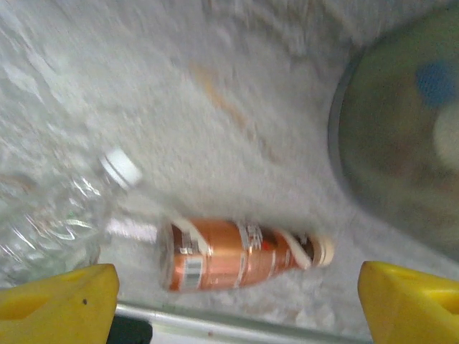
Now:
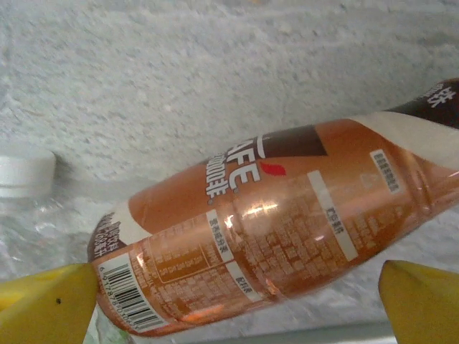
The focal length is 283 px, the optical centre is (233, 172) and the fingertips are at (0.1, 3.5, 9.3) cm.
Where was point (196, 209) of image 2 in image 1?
[236, 250]
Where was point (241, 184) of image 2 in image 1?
[255, 249]
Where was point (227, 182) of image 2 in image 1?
[250, 245]
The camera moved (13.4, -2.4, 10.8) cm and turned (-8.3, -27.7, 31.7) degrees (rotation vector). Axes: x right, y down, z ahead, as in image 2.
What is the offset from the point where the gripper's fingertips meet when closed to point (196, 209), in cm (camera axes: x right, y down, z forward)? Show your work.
In image 1: (236, 250)
Lens distortion: small
With the camera's turn undone = (236, 250) rotated by (8.3, 27.7, -31.7) degrees = (413, 162)
Disparity in x = 413 - 196 = 217 px
Pixels from centre = 413 - 233 = 180 px
Depth = (focal length * move right - pixels from centre * move ahead) / disparity = (283 * 13.4 - 180 * 10.8) / 217 = (3792.2 - 1944) / 217 = 1848.2 / 217 = 8.5 cm
Right of the camera = (x - centre x) * depth / focal length = (196 - 233) * 8.5 / 283 = -1.1 cm
Down from the camera = (y - centre y) * depth / focal length = (209 - 172) * 8.5 / 283 = 1.1 cm
Offset = (right, down, depth) - fingertips = (-1.1, 1.1, 8.5) - (0.1, 3.5, 9.3) = (-1.2, -2.4, -0.8) cm
Between the fingers? no
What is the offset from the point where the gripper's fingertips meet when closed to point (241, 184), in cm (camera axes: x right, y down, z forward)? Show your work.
In image 1: (255, 249)
Lens distortion: small
With the camera's turn undone = (255, 249) rotated by (8.3, 27.7, -31.7) degrees = (436, 150)
Disparity in x = 436 - 241 = 195 px
Pixels from centre = 436 - 233 = 203 px
Depth = (focal length * move right - pixels from centre * move ahead) / disparity = (283 * 13.4 - 203 * 10.8) / 195 = (3792.2 - 2192.4) / 195 = 1599.8 / 195 = 8.2 cm
Right of the camera = (x - centre x) * depth / focal length = (241 - 233) * 8.2 / 283 = 0.2 cm
Down from the camera = (y - centre y) * depth / focal length = (184 - 172) * 8.2 / 283 = 0.3 cm
Offset = (right, down, depth) - fingertips = (0.2, 0.3, 8.2) - (0.1, 3.5, 9.3) = (0.1, -3.2, -1.1) cm
Between the fingers? no
